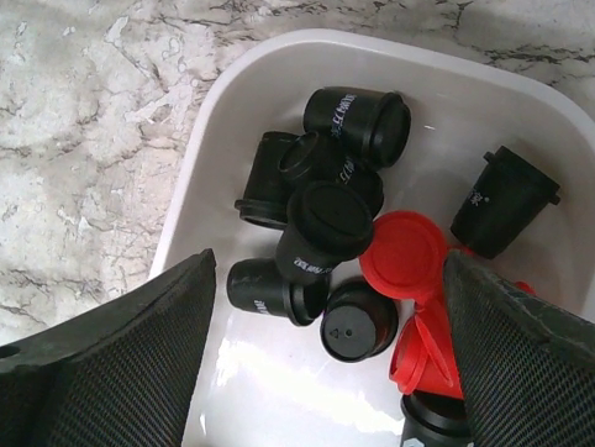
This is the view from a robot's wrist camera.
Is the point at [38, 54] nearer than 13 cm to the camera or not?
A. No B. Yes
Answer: A
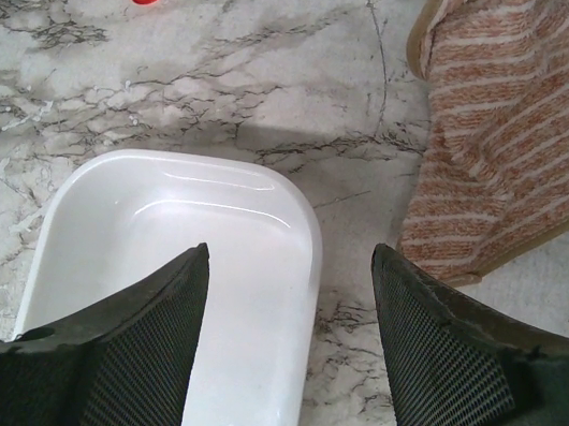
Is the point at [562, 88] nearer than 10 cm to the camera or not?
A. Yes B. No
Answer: B
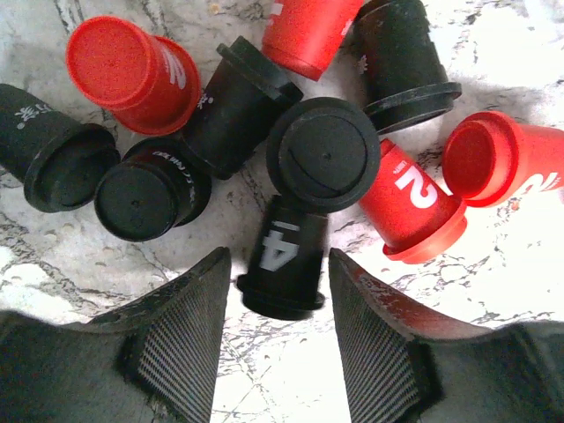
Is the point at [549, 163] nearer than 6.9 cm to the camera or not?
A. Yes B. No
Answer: B
